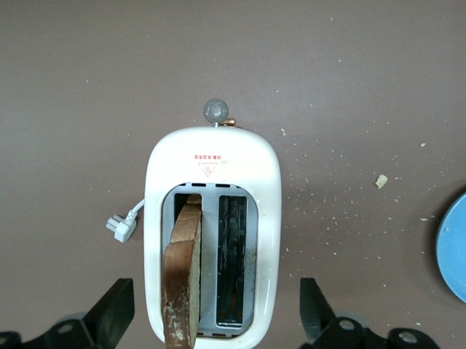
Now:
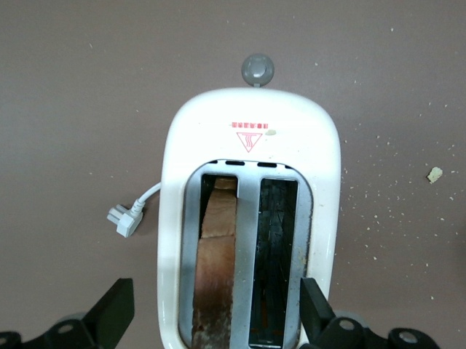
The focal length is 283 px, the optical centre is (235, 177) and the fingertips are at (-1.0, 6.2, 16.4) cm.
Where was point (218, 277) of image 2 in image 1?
[179, 269]
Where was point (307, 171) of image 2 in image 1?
[252, 189]
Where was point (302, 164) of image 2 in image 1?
[248, 184]
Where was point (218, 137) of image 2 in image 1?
[184, 166]
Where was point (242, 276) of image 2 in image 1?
[208, 270]
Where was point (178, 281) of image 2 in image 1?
[159, 276]
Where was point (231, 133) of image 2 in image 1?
[194, 163]
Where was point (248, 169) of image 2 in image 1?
[209, 189]
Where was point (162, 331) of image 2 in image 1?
[148, 309]
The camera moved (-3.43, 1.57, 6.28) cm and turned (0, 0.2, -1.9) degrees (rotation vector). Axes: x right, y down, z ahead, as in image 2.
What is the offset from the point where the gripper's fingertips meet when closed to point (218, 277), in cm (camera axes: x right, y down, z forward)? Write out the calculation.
Same point in image 1: (179, 269)
Lens distortion: small
Without the rotation = (179, 269) rotated by (0, -0.2, 1.9) degrees = (175, 267)
Shift in x = 175 - 218 = -43 px
Pixels from centre = 175 - 235 = -60 px
Depth = (focal length * move right - pixels from centre * move ahead) / shift = (283 * (-3.43) - (-60) * 6.28) / (-43) = (-970.69 - (-376.8)) / (-43) = -593.89 / (-43) = 13.8 cm
Right of the camera = (x - centre x) * depth / focal length = (218 - 235) * 13.8 / 283 = -0.8 cm
Down from the camera = (y - centre y) * depth / focal length = (277 - 177) * 13.8 / 283 = 4.9 cm
From the fingertips = (right, down, depth) - fingertips = (-0.8, 4.9, 13.8) - (-1.0, 6.2, 16.4) = (0.2, -1.3, -2.6) cm
Between the fingers? maybe
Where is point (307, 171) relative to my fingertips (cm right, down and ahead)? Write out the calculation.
Same point in image 1: (252, 189)
Lens distortion: small
Without the rotation = (252, 189) rotated by (0, -0.2, 1.9) degrees = (251, 190)
Shift in x = 251 - 307 = -56 px
Pixels from centre = 251 - 235 = 16 px
Depth = (focal length * move right - pixels from centre * move ahead) / shift = (283 * (-3.43) - 16 * 6.28) / (-56) = (-970.69 - 100.48) / (-56) = -1071.17 / (-56) = 19.1 cm
Right of the camera = (x - centre x) * depth / focal length = (307 - 235) * 19.1 / 283 = 4.9 cm
Down from the camera = (y - centre y) * depth / focal length = (171 - 177) * 19.1 / 283 = -0.4 cm
From the fingertips = (right, down, depth) - fingertips = (4.9, -0.4, 19.1) - (-1.0, 6.2, 16.4) = (5.9, -6.6, 2.7) cm
Between the fingers? no
